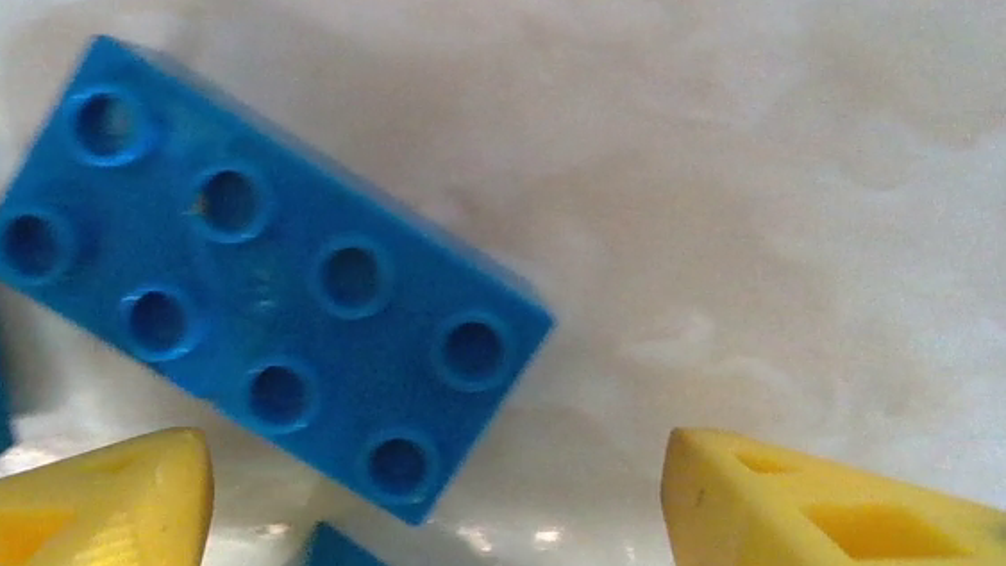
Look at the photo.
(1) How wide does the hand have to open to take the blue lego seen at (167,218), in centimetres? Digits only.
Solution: 3.1
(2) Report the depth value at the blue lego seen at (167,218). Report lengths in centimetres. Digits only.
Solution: 7.9
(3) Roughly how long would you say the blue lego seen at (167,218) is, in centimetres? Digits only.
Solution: 6.1
